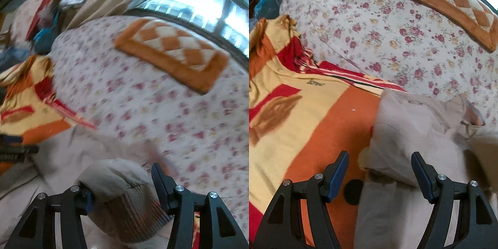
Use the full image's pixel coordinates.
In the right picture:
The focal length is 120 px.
Estimate the distance from the camera to the beige jacket at x=411, y=134. Measure in millimeters.
Roughly 178 mm
Range to the floral bedsheet at x=419, y=47? Measure in millimeters.
Roughly 252 mm
What's the z-distance of the spot at x=379, y=75 from the camera? Measure in millimeters.
Roughly 293 mm
Compute the depth of the spot at x=407, y=152 in camera coordinates. Measure in millimeters.
Roughly 155 mm
Measured from the camera, is the spot at x=346, y=138 farther than the spot at x=395, y=153?
Yes
From the camera, how far is the spot at x=386, y=117? Measure in millimeters.
Roughly 192 mm
I want to know how far the spot at x=395, y=153 is from the beige jacket at x=411, y=134. Measure in millimeters.
Roughly 47 mm
Does the spot at x=347, y=30 or the spot at x=288, y=109 sit farther from the camera?
The spot at x=347, y=30
